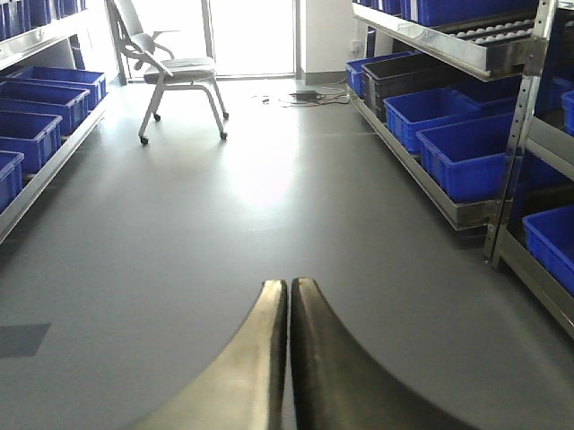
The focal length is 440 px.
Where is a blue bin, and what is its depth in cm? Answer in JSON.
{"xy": [413, 112], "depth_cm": 230.9}
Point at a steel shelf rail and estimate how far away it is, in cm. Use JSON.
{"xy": [463, 215], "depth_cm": 162.1}
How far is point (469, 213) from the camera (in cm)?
161.7
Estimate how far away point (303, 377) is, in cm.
8.6
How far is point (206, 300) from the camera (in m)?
1.54
